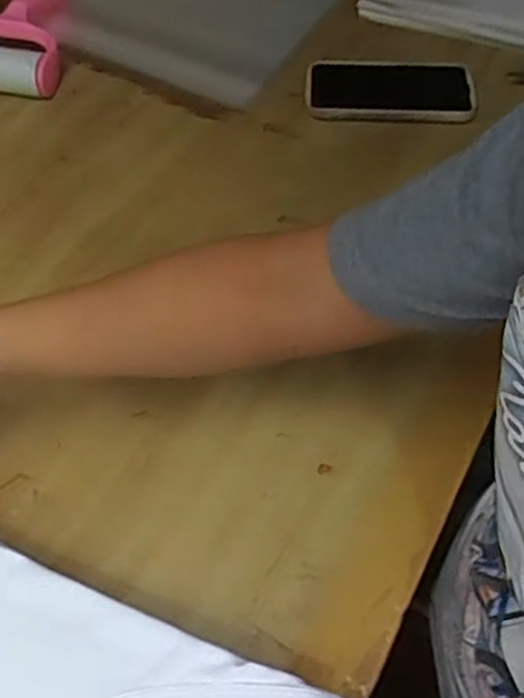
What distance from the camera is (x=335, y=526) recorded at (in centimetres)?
46.7

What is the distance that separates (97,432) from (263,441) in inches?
4.61

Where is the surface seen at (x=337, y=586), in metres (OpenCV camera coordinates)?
(0.047, 0.148, 0.446)

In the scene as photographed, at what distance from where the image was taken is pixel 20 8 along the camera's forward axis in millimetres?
712

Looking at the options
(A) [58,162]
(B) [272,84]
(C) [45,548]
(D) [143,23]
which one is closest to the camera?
(C) [45,548]

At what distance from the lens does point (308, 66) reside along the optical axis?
0.716 m

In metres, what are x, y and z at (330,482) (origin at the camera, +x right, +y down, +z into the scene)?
(0.046, 0.090, 0.483)

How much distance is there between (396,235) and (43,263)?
0.350 meters

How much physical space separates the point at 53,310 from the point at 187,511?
162 mm

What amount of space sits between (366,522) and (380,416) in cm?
7.4

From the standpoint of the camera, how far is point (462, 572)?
0.487 meters

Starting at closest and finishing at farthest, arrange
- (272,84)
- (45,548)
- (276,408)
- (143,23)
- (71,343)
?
(71,343) < (45,548) < (276,408) < (272,84) < (143,23)

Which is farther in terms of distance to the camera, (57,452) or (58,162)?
(58,162)

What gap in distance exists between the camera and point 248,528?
467 millimetres

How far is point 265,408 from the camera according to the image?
509mm

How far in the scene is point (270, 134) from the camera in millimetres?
676

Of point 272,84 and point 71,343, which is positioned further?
point 272,84

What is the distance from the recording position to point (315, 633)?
43.0 centimetres

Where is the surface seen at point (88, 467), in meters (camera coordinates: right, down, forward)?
(-0.120, 0.081, 0.491)

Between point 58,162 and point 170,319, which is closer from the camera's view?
point 170,319

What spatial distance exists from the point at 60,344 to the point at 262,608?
201mm

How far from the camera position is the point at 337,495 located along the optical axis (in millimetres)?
478

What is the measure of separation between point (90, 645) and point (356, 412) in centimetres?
22.9
